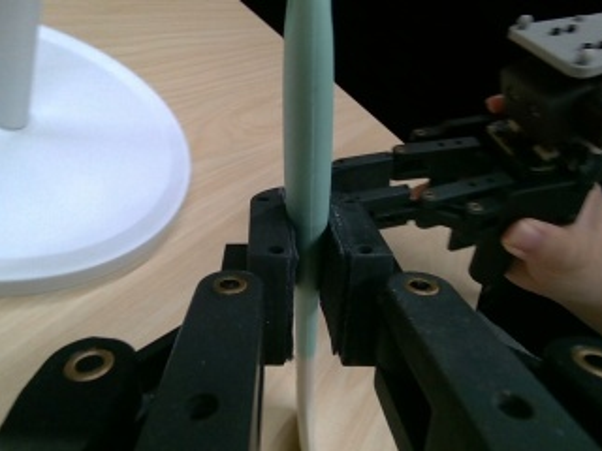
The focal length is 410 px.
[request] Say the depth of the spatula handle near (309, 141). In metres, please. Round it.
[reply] 0.08m.
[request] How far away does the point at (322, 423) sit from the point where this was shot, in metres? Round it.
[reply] 0.21m.
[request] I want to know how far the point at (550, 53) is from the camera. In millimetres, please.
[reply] 185mm.
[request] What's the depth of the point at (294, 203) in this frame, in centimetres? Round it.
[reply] 9cm.
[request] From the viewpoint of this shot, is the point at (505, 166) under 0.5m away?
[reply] Yes.
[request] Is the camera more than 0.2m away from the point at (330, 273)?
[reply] No.
